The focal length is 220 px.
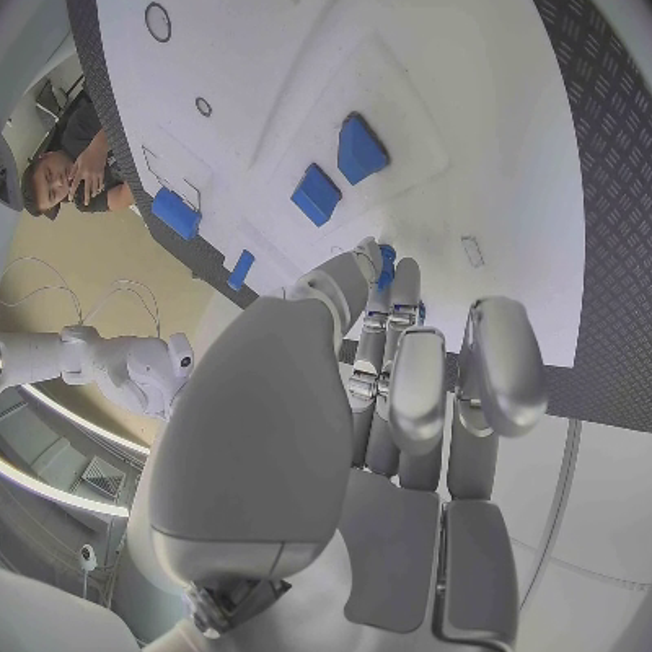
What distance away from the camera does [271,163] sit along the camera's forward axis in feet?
0.419

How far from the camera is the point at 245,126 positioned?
4.13 inches

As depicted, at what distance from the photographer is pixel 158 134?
0.133 metres

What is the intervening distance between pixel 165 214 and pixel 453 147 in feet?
0.953

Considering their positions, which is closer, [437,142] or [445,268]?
[437,142]

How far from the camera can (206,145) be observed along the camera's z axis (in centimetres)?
13.5

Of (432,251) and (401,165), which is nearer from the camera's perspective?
(401,165)

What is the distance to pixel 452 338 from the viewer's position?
18.5cm

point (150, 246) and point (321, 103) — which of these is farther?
point (150, 246)

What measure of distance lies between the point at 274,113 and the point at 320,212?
1.94 inches

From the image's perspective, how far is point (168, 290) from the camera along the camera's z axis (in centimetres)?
189.5

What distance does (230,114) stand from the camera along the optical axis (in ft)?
0.330

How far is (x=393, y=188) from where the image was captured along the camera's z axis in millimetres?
99

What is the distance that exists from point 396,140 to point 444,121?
2.1cm

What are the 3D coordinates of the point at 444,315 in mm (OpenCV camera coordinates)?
(96, -8, 166)

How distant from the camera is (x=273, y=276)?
0.855 ft

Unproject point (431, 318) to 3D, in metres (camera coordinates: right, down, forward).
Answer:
(0.090, -0.006, 0.179)

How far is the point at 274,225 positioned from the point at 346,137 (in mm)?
119

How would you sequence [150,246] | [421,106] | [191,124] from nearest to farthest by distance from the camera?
[421,106], [191,124], [150,246]

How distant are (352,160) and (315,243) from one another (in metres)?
0.102

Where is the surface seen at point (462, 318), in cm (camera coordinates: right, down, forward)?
(10.7, -0.6, 15.7)

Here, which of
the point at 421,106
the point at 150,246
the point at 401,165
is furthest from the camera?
the point at 150,246
